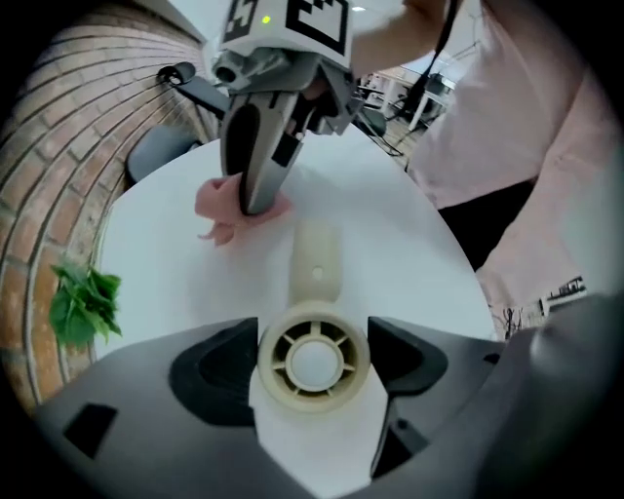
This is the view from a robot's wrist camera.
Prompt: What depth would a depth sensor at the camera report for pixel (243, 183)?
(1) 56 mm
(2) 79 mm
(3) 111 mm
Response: 3

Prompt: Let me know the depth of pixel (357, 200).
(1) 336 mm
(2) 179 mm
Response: 2

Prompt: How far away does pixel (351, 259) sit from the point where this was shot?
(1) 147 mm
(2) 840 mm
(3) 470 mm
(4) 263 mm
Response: 1

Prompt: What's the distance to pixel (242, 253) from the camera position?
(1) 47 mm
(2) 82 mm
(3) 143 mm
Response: 3

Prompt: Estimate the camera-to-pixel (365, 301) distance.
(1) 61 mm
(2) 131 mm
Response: 2

